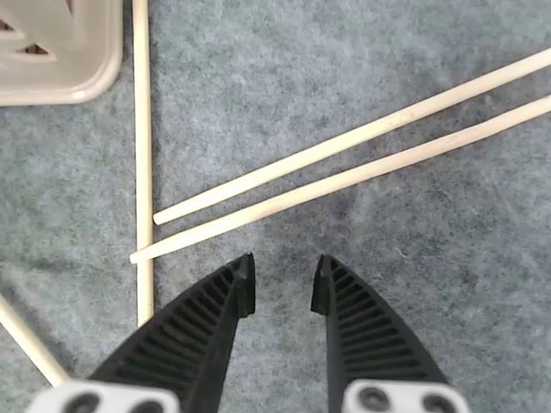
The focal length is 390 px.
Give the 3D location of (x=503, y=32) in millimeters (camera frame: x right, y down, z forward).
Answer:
(83, -67, 148)

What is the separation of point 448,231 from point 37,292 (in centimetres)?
15.6

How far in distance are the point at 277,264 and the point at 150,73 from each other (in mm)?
90

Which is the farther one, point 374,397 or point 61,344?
point 61,344

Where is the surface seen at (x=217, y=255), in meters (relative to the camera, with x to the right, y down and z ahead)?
(-0.025, 0.019, 0.148)

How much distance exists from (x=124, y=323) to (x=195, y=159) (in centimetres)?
6.7

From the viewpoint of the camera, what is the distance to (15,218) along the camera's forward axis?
15.1cm

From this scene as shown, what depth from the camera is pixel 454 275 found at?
14.3 cm

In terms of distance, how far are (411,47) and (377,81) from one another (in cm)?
1.8

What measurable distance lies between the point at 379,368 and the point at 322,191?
0.073 metres

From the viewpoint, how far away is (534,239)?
14.3 cm

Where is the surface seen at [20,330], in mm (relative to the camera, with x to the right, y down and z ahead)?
(-97, 46, 143)

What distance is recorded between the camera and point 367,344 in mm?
91

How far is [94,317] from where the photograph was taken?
147mm

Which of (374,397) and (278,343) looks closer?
(374,397)

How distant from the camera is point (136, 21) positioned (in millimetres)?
151

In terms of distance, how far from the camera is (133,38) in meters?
0.154

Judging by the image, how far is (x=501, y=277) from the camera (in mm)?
142

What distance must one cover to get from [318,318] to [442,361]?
0.155ft

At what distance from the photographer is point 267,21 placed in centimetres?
15.3

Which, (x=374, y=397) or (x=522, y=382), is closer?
(x=374, y=397)
